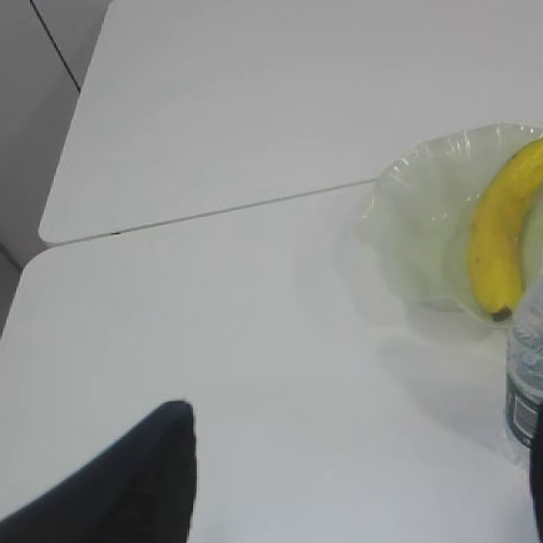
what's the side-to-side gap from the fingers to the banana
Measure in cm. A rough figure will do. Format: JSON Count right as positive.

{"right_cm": 10}

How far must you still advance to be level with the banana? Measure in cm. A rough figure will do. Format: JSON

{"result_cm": 32}

